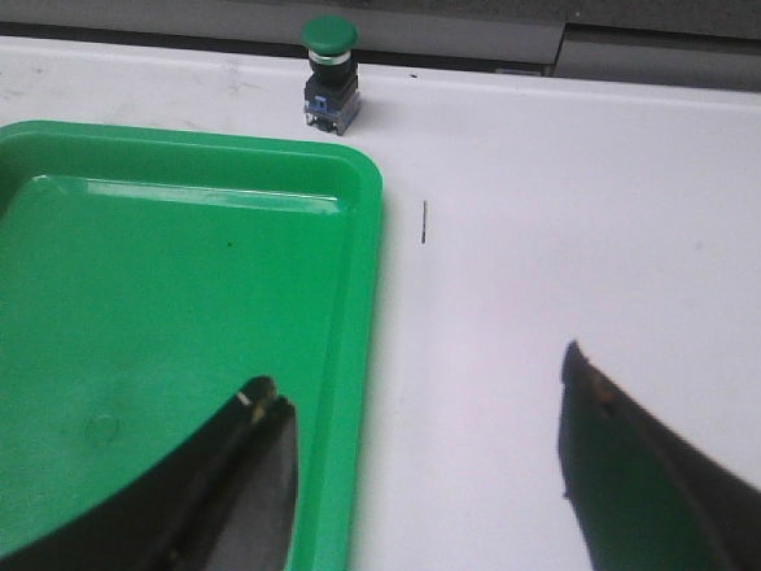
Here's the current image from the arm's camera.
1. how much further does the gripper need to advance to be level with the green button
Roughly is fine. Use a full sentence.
Along where the gripper points, the separation between its tips and the green button is 0.35 m.
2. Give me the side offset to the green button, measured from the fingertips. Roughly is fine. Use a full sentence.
The off-center distance of the green button from the gripper centerline is 0.06 m to the left.
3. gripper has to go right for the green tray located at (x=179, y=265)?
No.
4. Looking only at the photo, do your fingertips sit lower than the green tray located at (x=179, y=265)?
Yes.
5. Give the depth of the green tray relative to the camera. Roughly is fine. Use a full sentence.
The green tray lies at roughly 0.39 m from the camera.
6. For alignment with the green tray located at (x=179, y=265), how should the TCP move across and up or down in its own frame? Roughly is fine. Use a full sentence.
The sideways and vertical offset from the gripper's axis to the green tray located at (x=179, y=265) is 0.15 m to the left and 0.08 m down.
